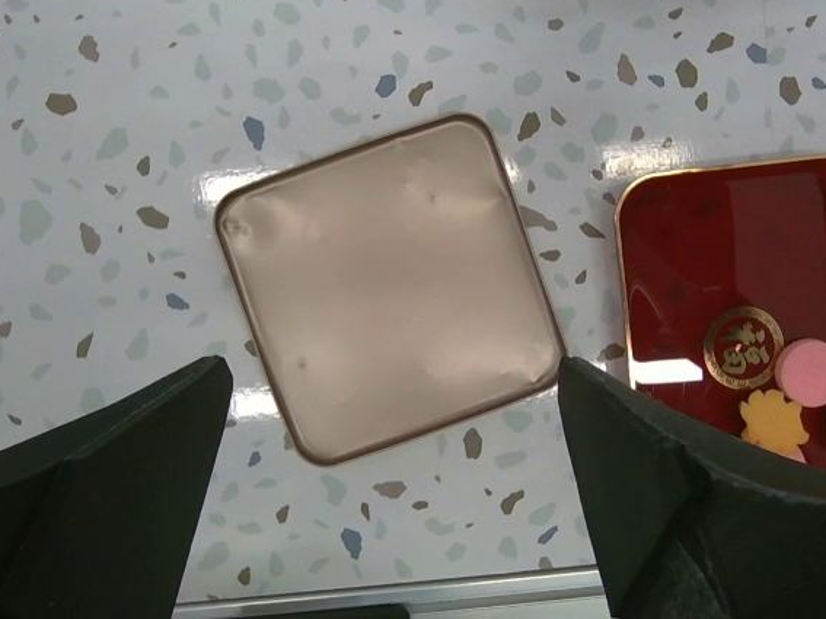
Query: 9 cm of clearance, enough for the gold emblem? Yes or no?
Result: yes
Query: Find the real distance, not the image one, between the gold emblem near x=745, y=335 and the red tray near x=749, y=255. Tell me briefly.
Result: Close to 5.3 cm.
Query: In the real world, how wide is the lid near x=389, y=284? Tell me briefly.
Result: Around 18.5 cm, I'd say.
Query: How far is the pink cookie near x=810, y=364 to the lid near x=389, y=284? Tell me briefly.
Result: About 28.1 cm.
